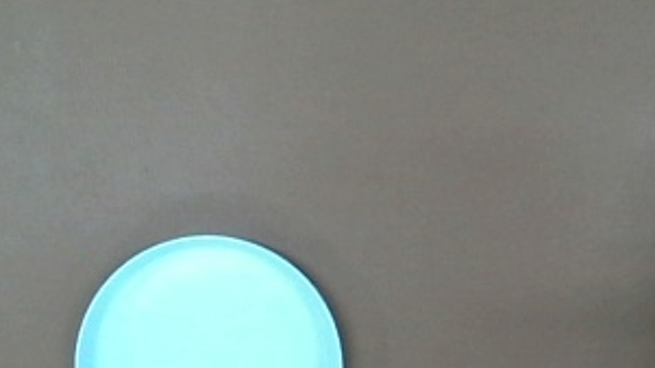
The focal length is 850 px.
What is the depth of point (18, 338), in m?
0.60
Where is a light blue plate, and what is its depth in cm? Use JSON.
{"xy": [209, 351], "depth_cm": 60.2}
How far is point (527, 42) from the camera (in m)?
0.60
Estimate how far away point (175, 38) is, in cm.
58.6
